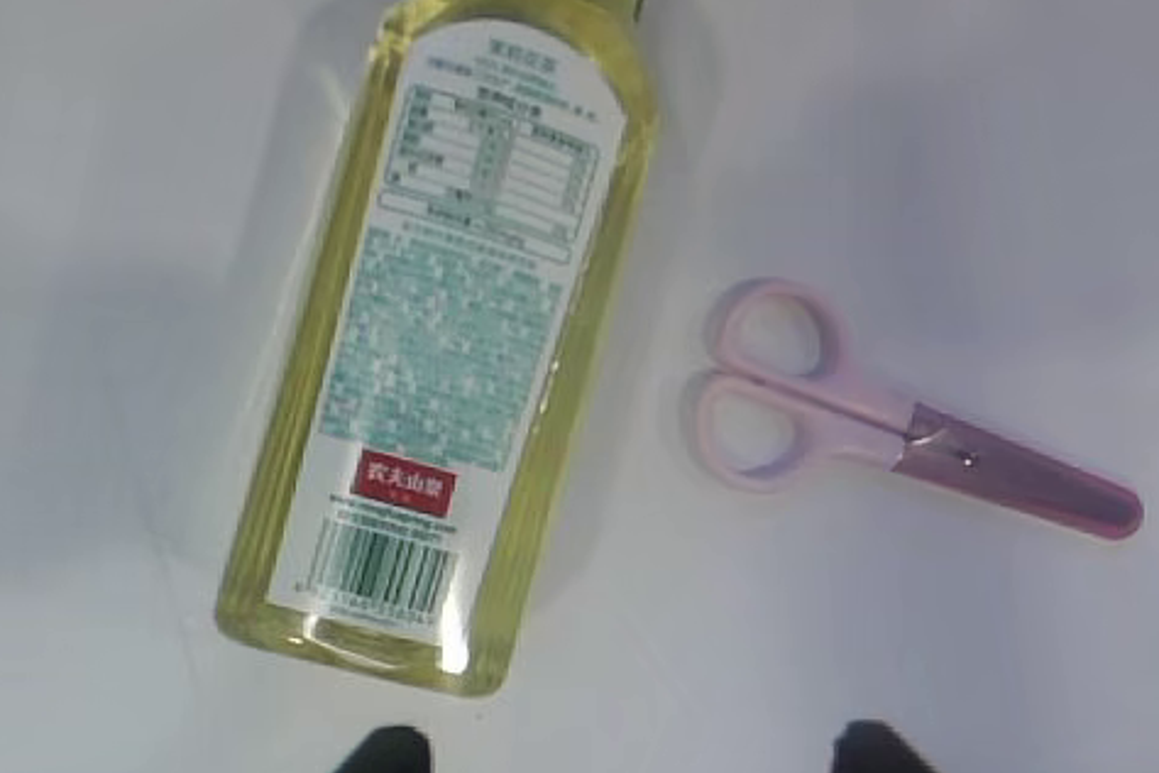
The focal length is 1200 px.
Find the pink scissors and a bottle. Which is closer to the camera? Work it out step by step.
Pink scissors: pixel (844, 414), depth ≈ 30.1 cm
Bottle: pixel (502, 133), depth ≈ 22.8 cm
Depths: 22.8 < 30.1
Closer: bottle
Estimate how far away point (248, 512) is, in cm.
23.2
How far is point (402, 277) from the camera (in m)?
0.226
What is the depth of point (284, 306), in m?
0.282
